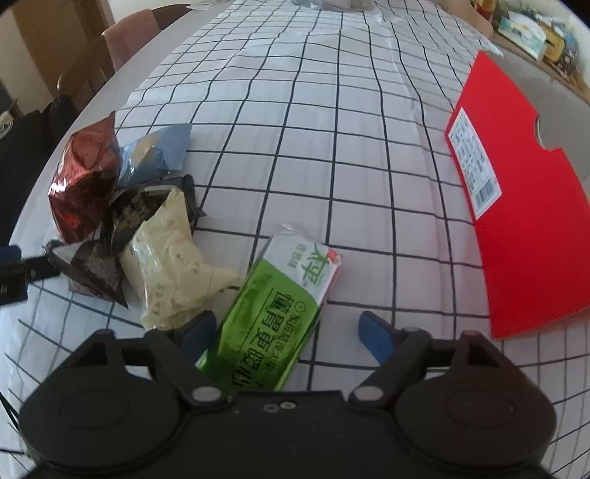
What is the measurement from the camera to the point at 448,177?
21.2 cm

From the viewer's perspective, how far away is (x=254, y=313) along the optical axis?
0.142 meters

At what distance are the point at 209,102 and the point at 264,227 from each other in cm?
17.3

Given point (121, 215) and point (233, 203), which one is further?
point (233, 203)

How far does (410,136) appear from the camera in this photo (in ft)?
0.755

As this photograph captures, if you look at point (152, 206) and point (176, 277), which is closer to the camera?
point (176, 277)

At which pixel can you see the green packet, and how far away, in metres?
(273,313), 0.144 metres

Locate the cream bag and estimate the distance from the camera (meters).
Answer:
(170, 258), 0.137 meters

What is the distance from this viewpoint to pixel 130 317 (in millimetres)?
163

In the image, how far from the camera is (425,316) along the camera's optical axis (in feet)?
0.528

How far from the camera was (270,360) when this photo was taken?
0.426 ft

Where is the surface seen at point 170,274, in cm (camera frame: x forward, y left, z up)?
(13.3, 6.2, -1.2)

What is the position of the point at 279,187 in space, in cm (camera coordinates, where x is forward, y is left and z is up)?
(20.5, 0.8, 4.8)

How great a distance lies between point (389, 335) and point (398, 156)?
0.176 metres

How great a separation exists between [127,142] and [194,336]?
240 mm

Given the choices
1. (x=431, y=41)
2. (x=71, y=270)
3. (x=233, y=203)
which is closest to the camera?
(x=71, y=270)

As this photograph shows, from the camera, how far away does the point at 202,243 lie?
0.186 meters

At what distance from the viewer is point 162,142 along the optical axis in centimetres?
20.2

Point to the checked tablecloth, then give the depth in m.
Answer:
(332, 147), 0.223 m

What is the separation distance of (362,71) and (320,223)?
23.8cm

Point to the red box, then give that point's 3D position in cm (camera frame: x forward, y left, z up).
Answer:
[524, 221], at (12.7, -15.0, 1.9)
